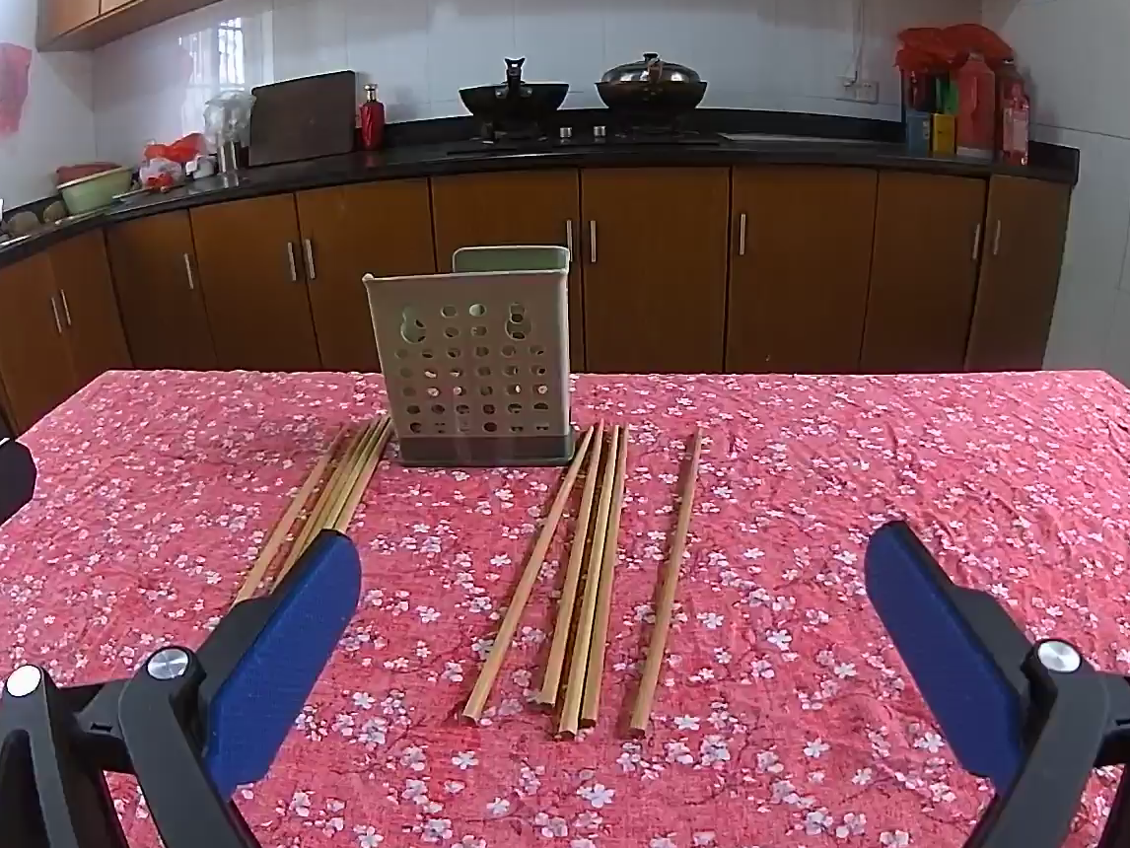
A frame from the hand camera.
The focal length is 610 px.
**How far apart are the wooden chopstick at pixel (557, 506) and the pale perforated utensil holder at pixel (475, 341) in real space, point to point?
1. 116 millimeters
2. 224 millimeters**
1

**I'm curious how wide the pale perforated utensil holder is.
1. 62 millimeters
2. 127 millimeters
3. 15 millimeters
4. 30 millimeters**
2

